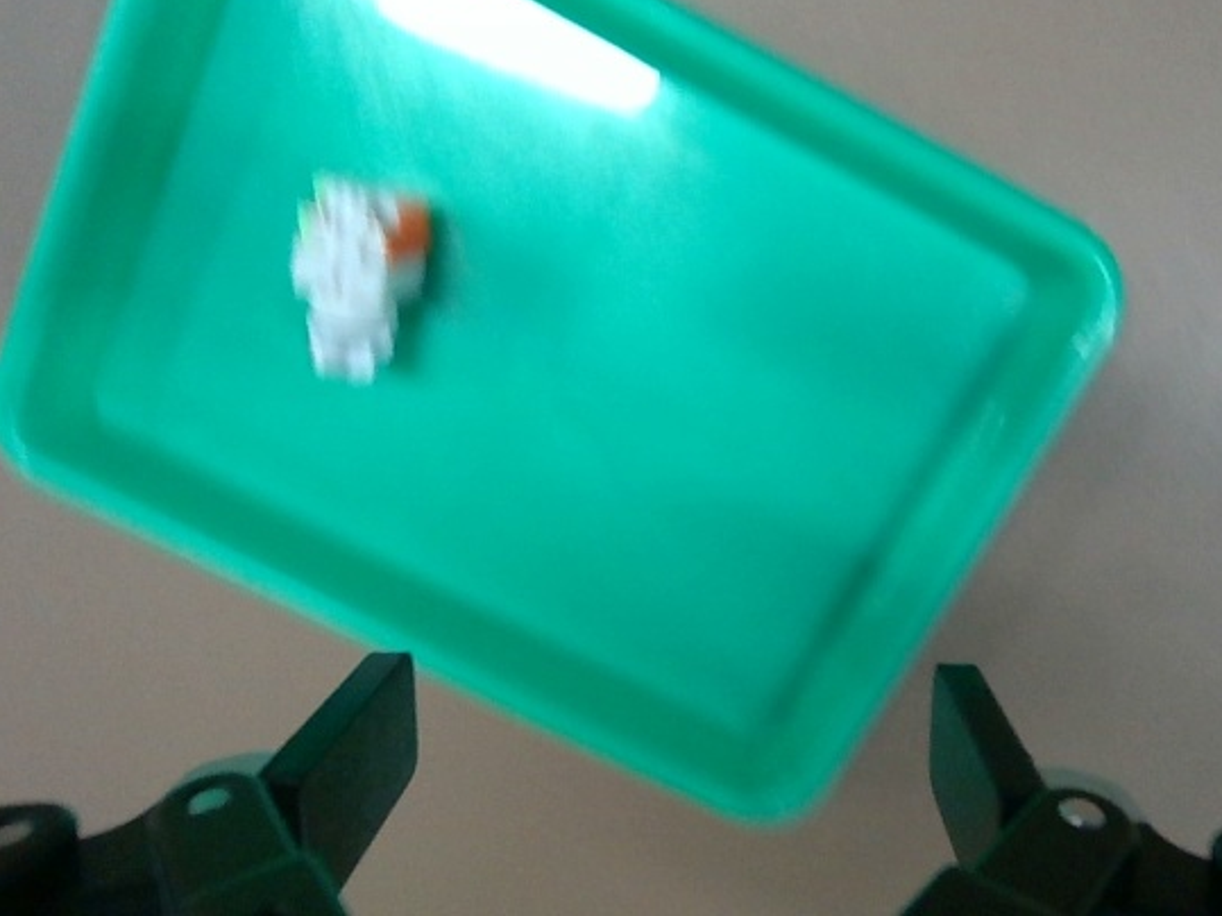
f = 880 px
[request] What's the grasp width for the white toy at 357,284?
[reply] Looks like 4.4cm.
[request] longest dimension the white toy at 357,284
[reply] Somewhere around 6.8cm.
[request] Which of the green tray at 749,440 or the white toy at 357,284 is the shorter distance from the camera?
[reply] The white toy is closer.
